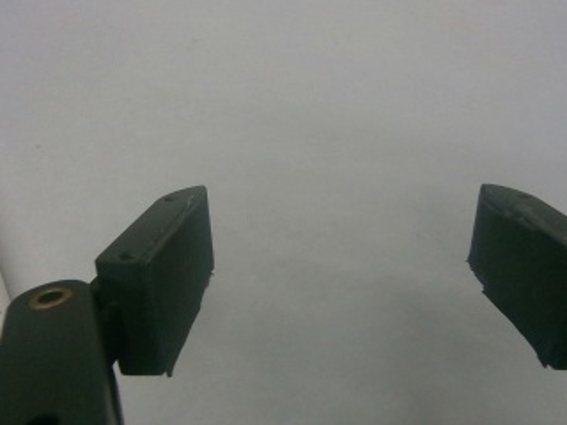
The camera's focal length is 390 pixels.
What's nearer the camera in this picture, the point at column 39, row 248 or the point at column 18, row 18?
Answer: the point at column 39, row 248
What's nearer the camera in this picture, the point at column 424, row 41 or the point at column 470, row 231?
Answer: the point at column 470, row 231
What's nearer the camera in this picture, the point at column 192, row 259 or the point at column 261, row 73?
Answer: the point at column 192, row 259
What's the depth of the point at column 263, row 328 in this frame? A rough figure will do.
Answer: 0.12 metres
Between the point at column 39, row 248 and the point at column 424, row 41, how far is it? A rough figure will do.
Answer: 0.18 metres
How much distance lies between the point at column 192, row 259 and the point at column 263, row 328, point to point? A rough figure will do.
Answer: 0.04 metres
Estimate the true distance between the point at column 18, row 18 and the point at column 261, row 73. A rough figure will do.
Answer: 0.13 metres
